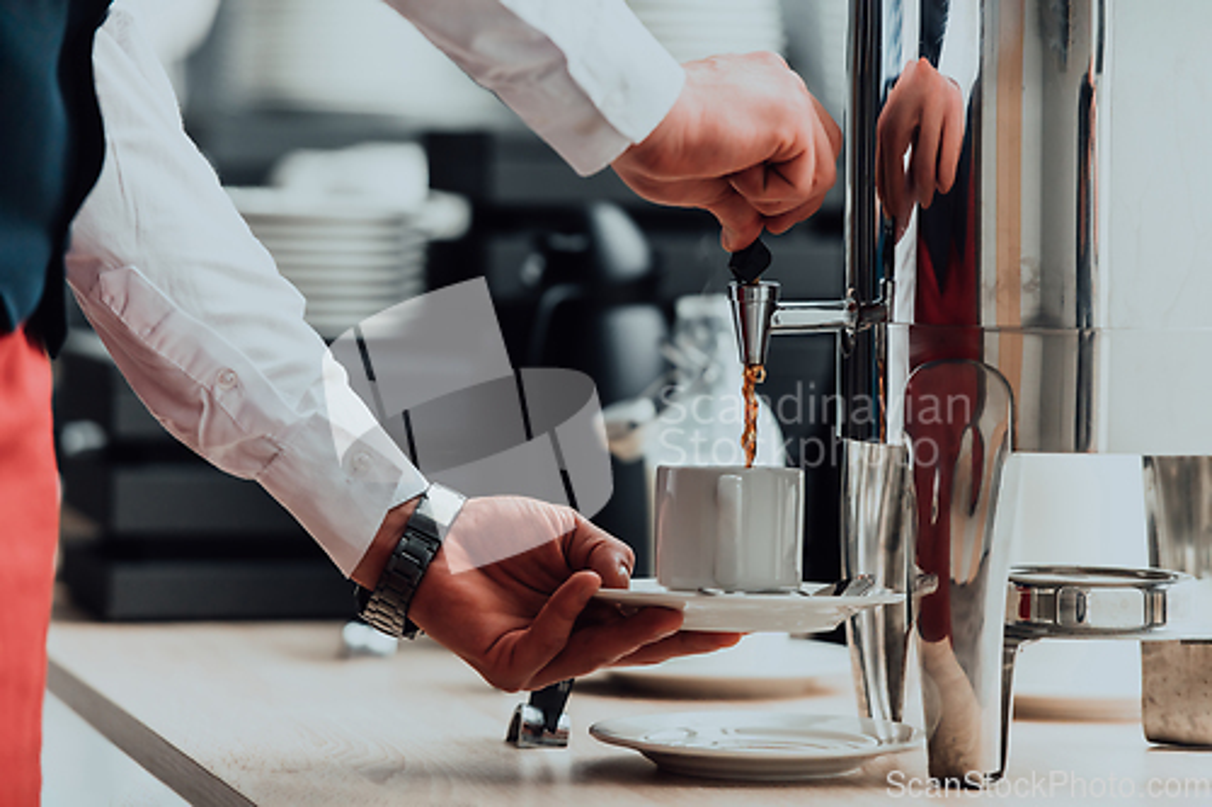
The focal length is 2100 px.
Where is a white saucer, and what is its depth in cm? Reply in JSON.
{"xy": [757, 742], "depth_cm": 104.5}
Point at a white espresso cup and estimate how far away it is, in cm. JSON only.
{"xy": [730, 529], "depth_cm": 100.6}
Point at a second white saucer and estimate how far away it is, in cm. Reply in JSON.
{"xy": [750, 607], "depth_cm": 92.5}
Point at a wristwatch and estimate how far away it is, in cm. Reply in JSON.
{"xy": [410, 563], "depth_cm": 109.5}
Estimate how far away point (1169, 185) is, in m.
0.96
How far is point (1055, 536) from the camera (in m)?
1.16
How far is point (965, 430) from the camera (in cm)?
98.4
